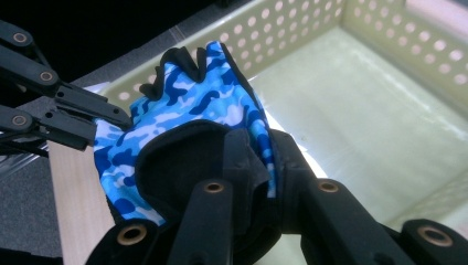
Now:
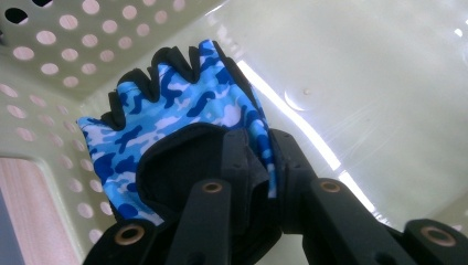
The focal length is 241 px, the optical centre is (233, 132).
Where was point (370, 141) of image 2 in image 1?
[345, 173]
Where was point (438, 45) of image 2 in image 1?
[393, 113]
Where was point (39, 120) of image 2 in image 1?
hidden
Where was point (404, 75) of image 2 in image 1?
[370, 131]
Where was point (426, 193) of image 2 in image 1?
[381, 211]
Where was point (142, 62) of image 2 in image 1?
hidden
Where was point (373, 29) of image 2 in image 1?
[350, 99]
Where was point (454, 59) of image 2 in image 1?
[402, 122]
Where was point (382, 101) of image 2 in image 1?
[354, 147]
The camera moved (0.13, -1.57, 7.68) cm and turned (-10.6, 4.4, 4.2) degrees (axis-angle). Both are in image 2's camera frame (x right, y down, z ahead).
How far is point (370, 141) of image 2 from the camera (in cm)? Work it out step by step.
Match in image 1: (345, 173)
Lens distortion: small
Corrected for the turn = (345, 173) rotated by (10.6, -4.4, -4.2) degrees = (323, 120)
Shift in x = 323 - 370 = -47 px
Pixels from centre = 323 - 233 = 90 px
Depth = (focal length · move right - pixels from centre · move ahead) / shift = (241 · 0.13 - 90 · 7.68) / (-47) = (31.33 - 691.2) / (-47) = -659.87 / (-47) = 14.0 cm
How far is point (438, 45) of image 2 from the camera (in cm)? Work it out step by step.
Match in image 1: (393, 113)
Lens distortion: small
Corrected for the turn = (393, 113) rotated by (10.6, -4.4, -4.2) degrees = (369, 58)
Shift in x = 369 - 438 = -69 px
Pixels from centre = 369 - 233 = 136 px
Depth = (focal length · move right - pixels from centre · move ahead) / shift = (241 · 0.13 - 136 · 7.68) / (-69) = (31.33 - 1044.48) / (-69) = -1013.15 / (-69) = 14.7 cm
